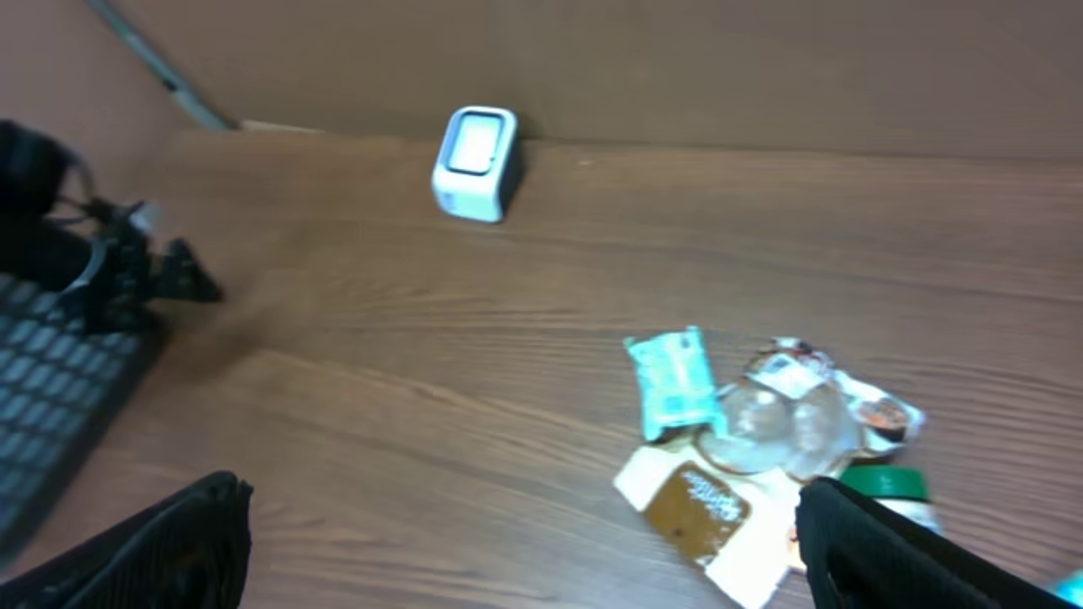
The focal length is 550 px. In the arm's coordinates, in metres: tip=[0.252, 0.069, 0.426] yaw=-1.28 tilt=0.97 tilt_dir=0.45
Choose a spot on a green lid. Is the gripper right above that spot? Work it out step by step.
Green lid: at (877, 481)
Where the gripper would land: (647, 596)
Error right in the image ≈ 0.181 m
Error up in the image ≈ 0.076 m
Image right, in the arm's axes = (cos(yaw), sin(yaw)) = (cos(-1.28), sin(-1.28)) = (0.287, -0.958)
Image up, in the arm's axes = (-sin(yaw), cos(yaw)) = (0.958, 0.287)
Move = error right * image right + error up * image up = 0.181 * (0.287, -0.958) + 0.076 * (0.958, 0.287) = (0.125, -0.152) m
Target = tip + move = (0.252, 0.069) + (0.125, -0.152) = (0.377, -0.083) m
Length of the move = sqrt(0.125^2 + (-0.152)^2) = 0.197 m
Lined up (within 0.02 m)? 0.197 >= 0.02, so no
